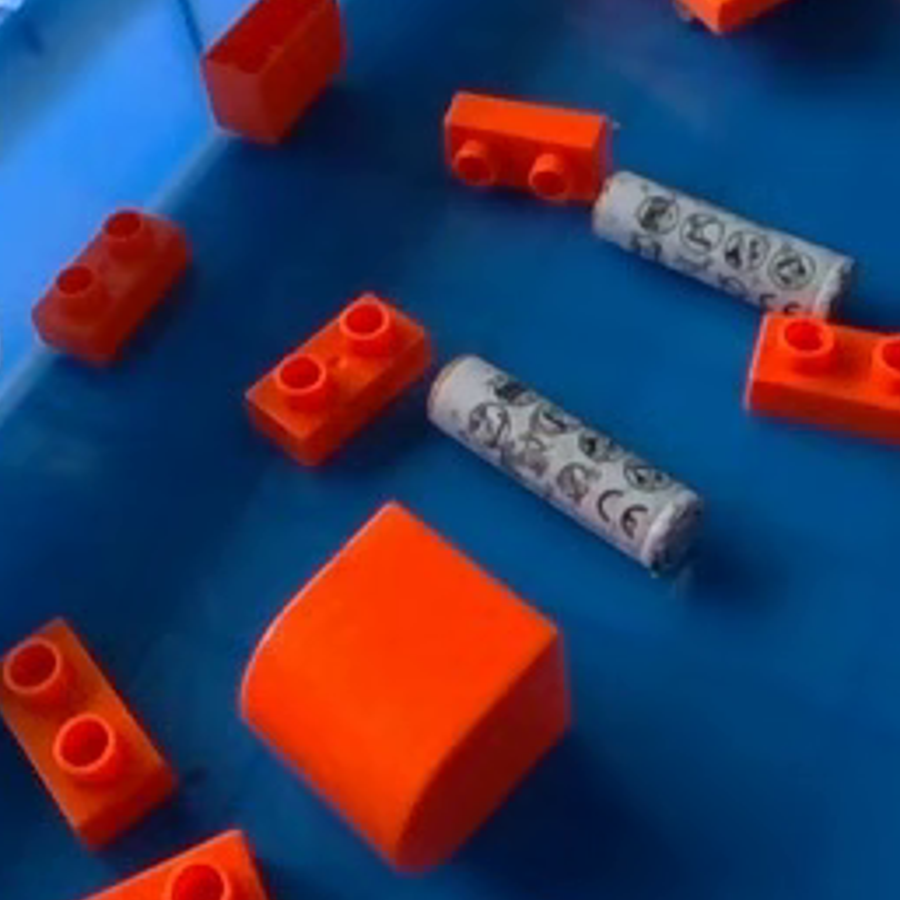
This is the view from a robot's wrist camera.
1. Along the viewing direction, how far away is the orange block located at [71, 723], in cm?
The depth is 19.4 centimeters.
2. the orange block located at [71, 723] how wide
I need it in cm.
About 1.5 centimeters.
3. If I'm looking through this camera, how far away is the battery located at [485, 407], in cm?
22.4 centimeters from the camera.
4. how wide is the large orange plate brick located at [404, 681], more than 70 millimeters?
No
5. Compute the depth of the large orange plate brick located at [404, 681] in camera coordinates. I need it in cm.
17.3 centimeters.
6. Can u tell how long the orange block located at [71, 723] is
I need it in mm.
Around 31 millimeters, longest side.
